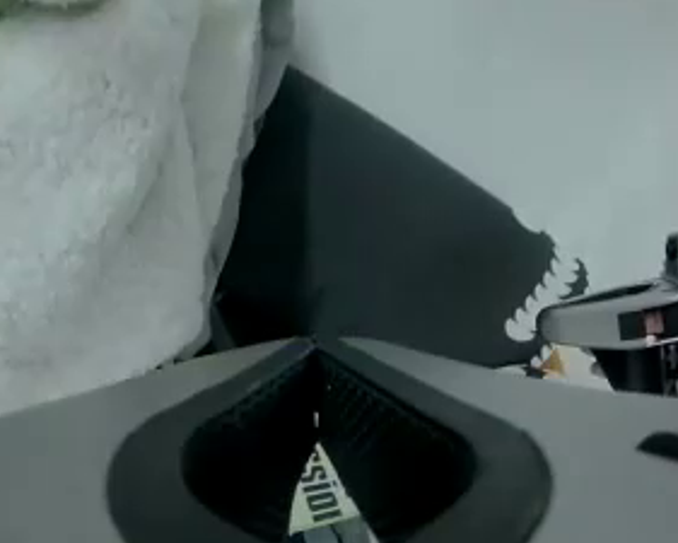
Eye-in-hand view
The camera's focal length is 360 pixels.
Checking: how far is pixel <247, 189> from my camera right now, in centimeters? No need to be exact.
41 centimeters
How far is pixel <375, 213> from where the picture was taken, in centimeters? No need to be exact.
41 centimeters
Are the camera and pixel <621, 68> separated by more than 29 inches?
no
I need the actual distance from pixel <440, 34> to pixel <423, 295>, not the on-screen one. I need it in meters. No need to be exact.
0.31 meters
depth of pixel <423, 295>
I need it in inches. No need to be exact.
17 inches
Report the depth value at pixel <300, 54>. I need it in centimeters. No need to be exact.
39 centimeters
